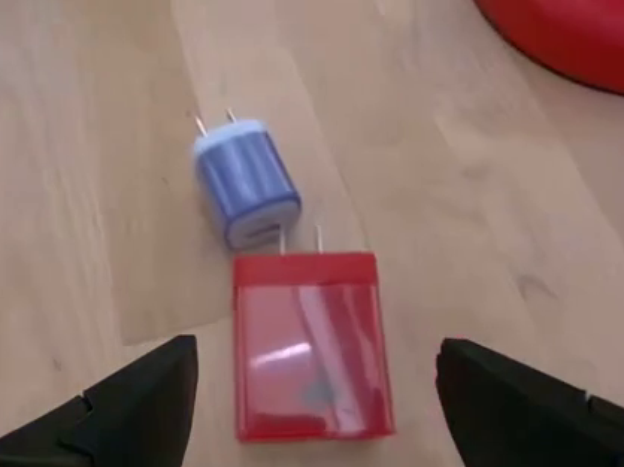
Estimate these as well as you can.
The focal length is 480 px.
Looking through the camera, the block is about 13 cm away.
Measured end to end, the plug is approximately 4 cm.
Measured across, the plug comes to 3 cm.
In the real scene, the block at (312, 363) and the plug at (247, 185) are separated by 6 cm, point to point.
